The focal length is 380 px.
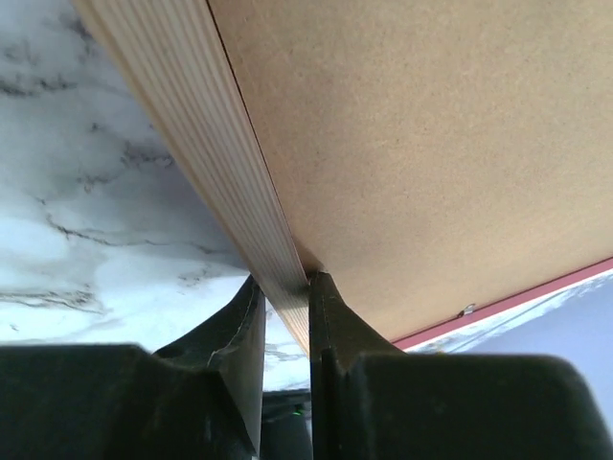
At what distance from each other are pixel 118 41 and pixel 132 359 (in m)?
0.051

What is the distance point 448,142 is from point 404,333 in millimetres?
203

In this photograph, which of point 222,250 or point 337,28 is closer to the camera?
point 337,28

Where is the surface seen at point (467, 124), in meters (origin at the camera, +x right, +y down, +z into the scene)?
(0.046, -0.032, 0.109)

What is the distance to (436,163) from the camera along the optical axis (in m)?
0.120

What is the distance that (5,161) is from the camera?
0.079 meters

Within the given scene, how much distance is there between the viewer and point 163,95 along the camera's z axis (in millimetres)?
69

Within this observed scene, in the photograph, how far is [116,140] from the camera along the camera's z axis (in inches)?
3.24

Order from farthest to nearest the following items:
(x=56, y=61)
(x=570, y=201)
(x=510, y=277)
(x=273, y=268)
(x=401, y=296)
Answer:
1. (x=510, y=277)
2. (x=401, y=296)
3. (x=570, y=201)
4. (x=273, y=268)
5. (x=56, y=61)

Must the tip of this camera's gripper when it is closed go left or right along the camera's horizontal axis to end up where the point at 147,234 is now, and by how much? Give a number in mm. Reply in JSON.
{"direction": "left", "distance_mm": 42}

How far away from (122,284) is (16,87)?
0.079m

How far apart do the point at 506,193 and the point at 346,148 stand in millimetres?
86

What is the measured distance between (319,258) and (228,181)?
65 mm

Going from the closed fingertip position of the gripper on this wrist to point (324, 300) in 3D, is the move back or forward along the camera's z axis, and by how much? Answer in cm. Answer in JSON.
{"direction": "back", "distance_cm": 4.0}

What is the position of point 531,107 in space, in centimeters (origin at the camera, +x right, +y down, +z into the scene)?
(6.7, -3.8, 11.1)

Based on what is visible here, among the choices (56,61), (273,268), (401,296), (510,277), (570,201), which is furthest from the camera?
(510,277)

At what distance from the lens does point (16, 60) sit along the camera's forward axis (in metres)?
0.064

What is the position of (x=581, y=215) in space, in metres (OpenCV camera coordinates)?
(0.147, -0.010, 0.200)

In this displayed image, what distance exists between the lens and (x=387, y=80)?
0.087 m

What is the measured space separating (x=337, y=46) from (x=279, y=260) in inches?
2.70

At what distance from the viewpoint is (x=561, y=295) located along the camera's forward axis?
0.448m

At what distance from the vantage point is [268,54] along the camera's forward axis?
2.89 inches

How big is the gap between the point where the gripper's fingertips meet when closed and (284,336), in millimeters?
96

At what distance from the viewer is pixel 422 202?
5.39 inches

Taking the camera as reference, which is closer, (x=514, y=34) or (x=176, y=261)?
(x=514, y=34)

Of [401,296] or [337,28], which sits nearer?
[337,28]

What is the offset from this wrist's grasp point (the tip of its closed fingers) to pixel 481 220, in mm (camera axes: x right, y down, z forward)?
(82, -25, 16)
